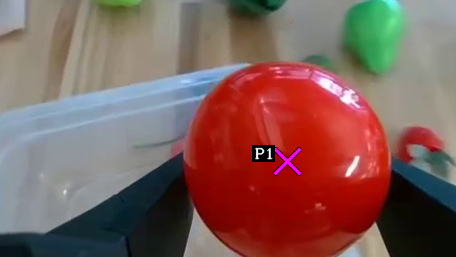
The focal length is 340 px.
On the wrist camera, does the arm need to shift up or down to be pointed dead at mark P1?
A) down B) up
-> B)
